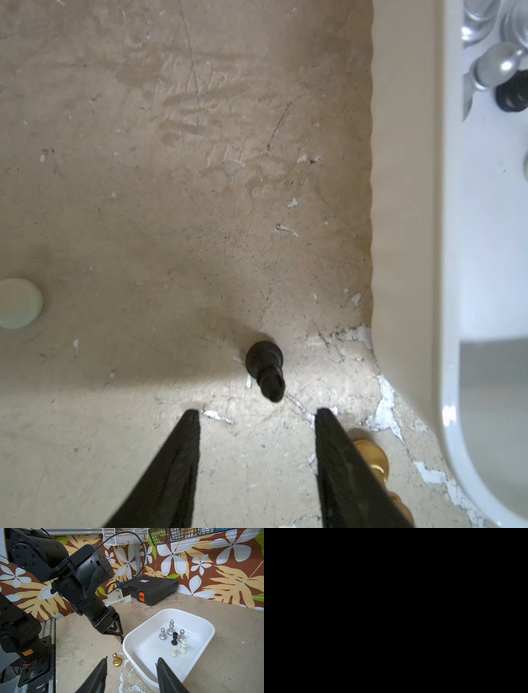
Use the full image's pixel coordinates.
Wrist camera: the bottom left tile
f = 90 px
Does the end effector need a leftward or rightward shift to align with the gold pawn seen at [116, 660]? left
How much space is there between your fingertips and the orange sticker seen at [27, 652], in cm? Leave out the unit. 39.9
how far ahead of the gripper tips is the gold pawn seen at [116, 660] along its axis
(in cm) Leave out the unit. 11.8
